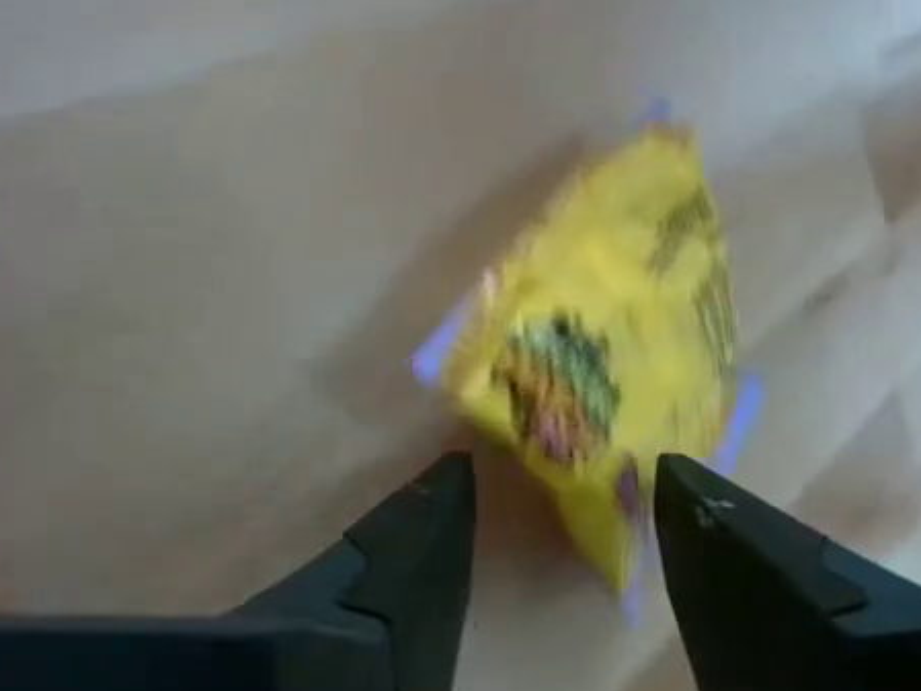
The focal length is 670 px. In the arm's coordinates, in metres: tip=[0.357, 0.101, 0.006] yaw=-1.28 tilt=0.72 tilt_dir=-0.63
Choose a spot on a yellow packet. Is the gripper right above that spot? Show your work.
Yellow packet: pixel (610, 337)
Where the gripper would land: (572, 488)
Gap right in the picture ≈ 0.003 m
Gap up in the picture ≈ 0.024 m
Picture right, in the arm's axes = (cos(yaw), sin(yaw)) = (cos(-1.28), sin(-1.28)) = (0.287, -0.958)
Picture up, in the arm's axes = (-sin(yaw), cos(yaw)) = (0.958, 0.287)
Move = gap right * picture right + gap up * picture up = 0.003 * (0.287, -0.958) + 0.024 * (0.958, 0.287) = (0.024, 0.004) m
Goal = tip + move = (0.357, 0.101) + (0.024, 0.004) = (0.381, 0.105) m
Length of the move = sqrt(0.024^2 + 0.004^2) = 0.024 m
Lined up (within 0.02 m)? 0.024 >= 0.02, so no
